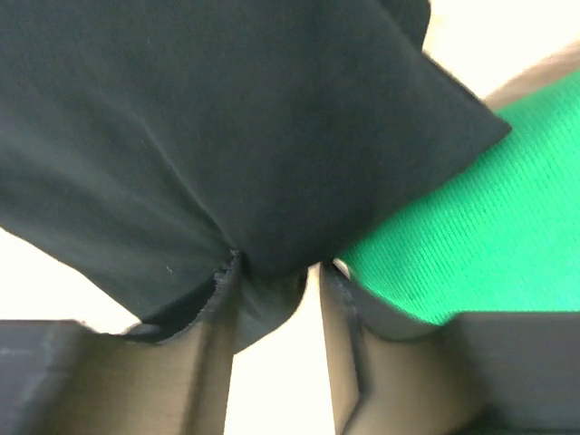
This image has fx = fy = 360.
Which side of the frame should the green cloth at 490,242 be slid toward to align with the gripper?
a: right
b: left
Answer: b
In relation to the black cloth at 178,133, is the green cloth at 490,242 right or left in the image?
a: left
b: right
Answer: b
When the black cloth at 178,133 is moved to the green cloth at 490,242, is the motion up or down in the image?
a: down
b: up
Answer: a
